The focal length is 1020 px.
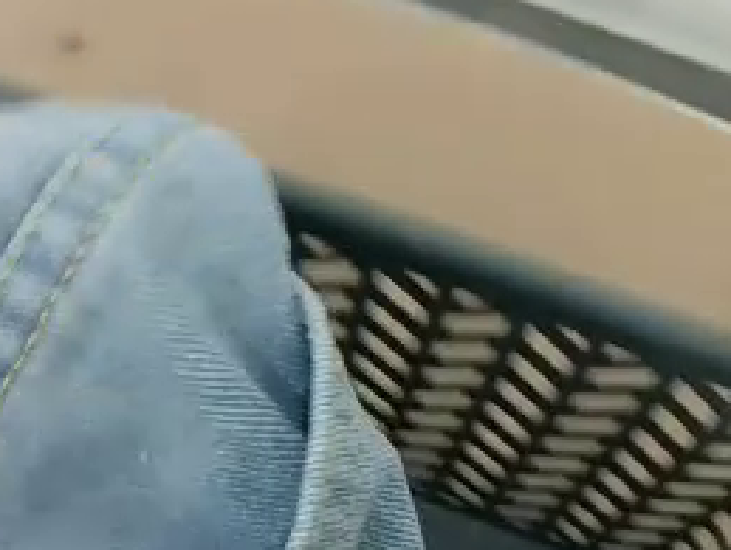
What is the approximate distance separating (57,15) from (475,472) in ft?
0.91

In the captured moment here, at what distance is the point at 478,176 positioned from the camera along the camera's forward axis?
0.41 m

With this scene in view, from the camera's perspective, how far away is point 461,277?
24.3 centimetres

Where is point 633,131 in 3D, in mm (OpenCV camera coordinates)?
(114, -63, 429)

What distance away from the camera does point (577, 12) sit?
108.5cm

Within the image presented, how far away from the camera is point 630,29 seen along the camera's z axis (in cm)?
107.5

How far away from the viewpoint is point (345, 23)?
17.78 inches

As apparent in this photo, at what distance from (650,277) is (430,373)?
5.72 inches

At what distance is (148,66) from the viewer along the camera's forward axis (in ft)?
1.41

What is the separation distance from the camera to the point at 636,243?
39.8 centimetres

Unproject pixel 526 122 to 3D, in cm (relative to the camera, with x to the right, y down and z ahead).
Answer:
(6.7, -6.5, 42.6)

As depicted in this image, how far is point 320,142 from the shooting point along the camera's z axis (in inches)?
16.23

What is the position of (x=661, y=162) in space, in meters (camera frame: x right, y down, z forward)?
(0.125, -0.049, 0.422)

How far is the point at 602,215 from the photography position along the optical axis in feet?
1.32
